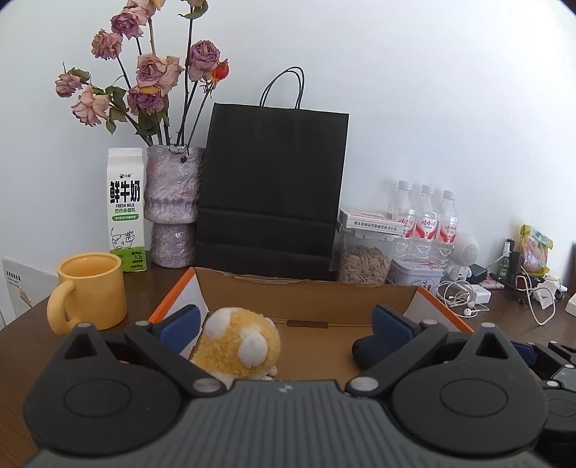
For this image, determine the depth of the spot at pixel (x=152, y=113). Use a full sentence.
The z-distance from the camera to the spot at pixel (x=152, y=113) is 40.9 centimetres.
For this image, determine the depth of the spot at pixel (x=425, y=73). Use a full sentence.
The z-distance from the camera to the spot at pixel (x=425, y=73) is 51.0 centimetres.
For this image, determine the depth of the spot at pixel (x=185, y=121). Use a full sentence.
The z-distance from the camera to the spot at pixel (x=185, y=121) is 52.7 centimetres.
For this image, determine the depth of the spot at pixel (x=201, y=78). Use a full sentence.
The z-distance from the camera to the spot at pixel (x=201, y=78) is 37.1 centimetres.
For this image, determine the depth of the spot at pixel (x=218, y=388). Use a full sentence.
The z-distance from the camera to the spot at pixel (x=218, y=388) is 5.7 centimetres.
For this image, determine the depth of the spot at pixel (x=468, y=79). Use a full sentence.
The z-distance from the camera to the spot at pixel (x=468, y=79) is 50.6 centimetres.
